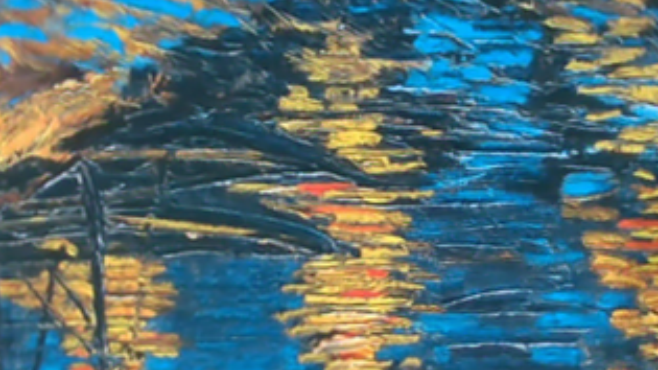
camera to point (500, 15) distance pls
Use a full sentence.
The z-distance from the camera to point (500, 15) is 424 millimetres.
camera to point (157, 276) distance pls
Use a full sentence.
The z-distance from the camera to point (157, 276) is 441 millimetres.
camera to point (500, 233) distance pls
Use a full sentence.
The z-distance from the camera to point (500, 233) is 417 millimetres.
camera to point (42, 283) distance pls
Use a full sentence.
The z-distance from the camera to point (42, 283) is 449 millimetres.
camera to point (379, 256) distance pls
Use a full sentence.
The z-distance from the camera to point (379, 256) is 426 millimetres.
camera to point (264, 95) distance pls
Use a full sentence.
The z-distance from the camera to point (264, 95) is 439 millimetres.
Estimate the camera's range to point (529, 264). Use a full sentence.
Point (529, 264) lies at roughly 414 millimetres from the camera.
